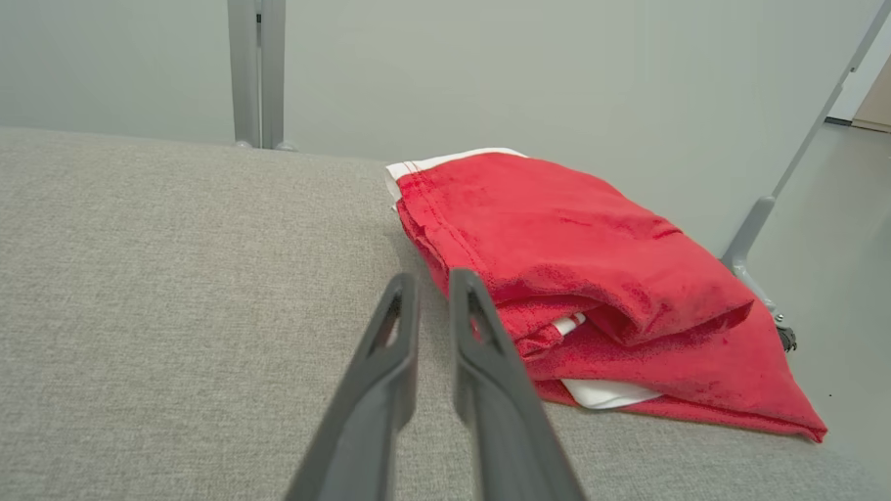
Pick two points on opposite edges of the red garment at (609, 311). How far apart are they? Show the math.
Actual size ≈ 23.9 cm
Edge pixels: (425, 169), (762, 430)
Apparent size = sqrt((762 - 425)^2 + (430 - 169)^2) = 426 px
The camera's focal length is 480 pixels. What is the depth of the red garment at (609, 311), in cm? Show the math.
Depth = focal length * actual size / apparent size = 480 * 23.9 / 426 = 26.9 cm
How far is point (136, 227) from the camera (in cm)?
29.5
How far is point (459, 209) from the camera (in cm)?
27.3
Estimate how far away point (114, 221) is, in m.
0.297
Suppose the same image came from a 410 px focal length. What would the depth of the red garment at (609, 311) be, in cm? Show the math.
Depth = focal length * actual size / apparent size = 410 * 23.9 / 426 = 23.0 cm
